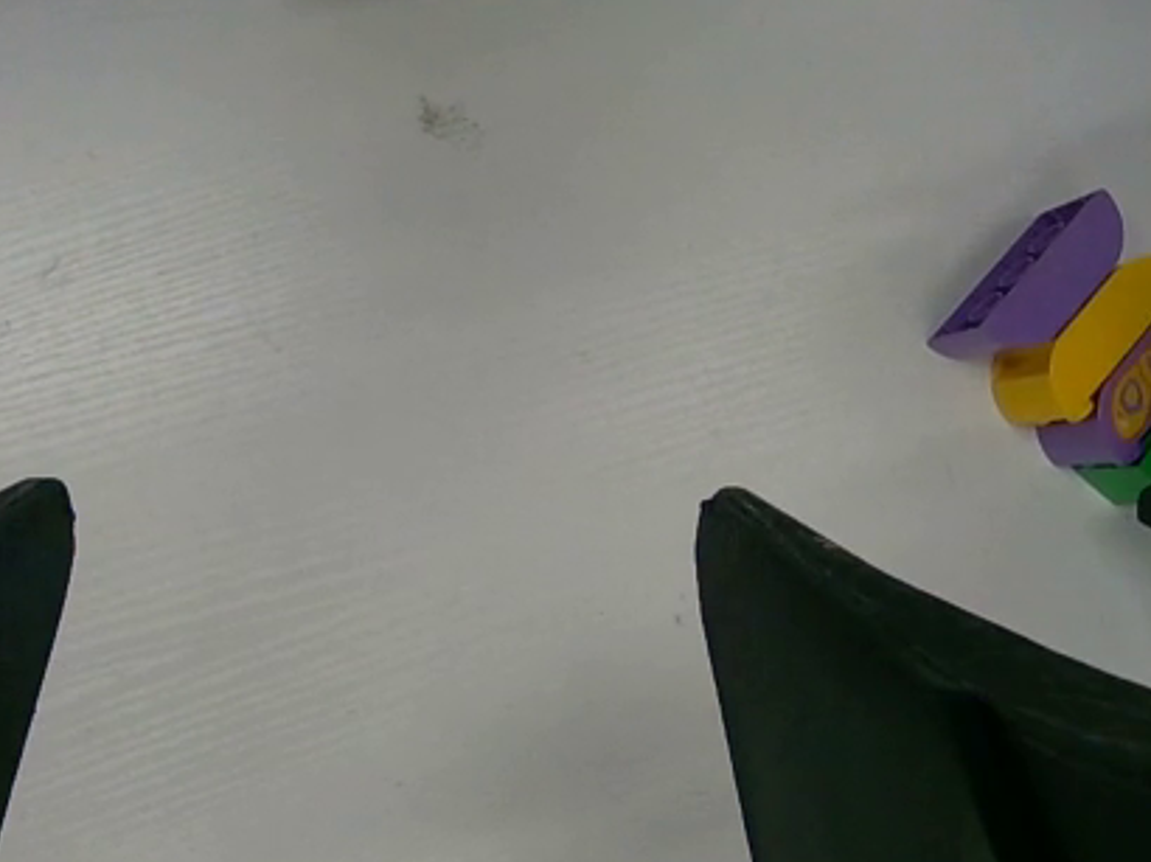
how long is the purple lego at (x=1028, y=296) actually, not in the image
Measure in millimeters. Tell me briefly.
The length of the purple lego at (x=1028, y=296) is about 64 mm.

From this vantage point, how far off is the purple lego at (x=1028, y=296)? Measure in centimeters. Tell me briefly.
The distance from the camera to the purple lego at (x=1028, y=296) is 33 cm.

